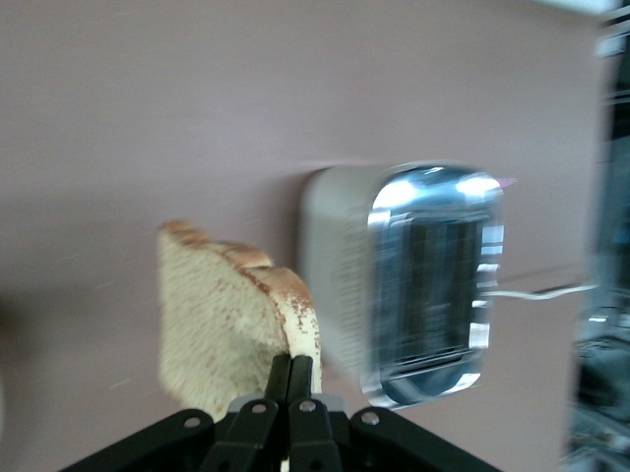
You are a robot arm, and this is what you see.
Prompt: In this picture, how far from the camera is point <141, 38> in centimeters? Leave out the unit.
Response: 39.9

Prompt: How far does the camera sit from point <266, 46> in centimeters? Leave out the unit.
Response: 45.5

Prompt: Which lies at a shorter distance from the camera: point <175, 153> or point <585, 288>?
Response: point <175, 153>

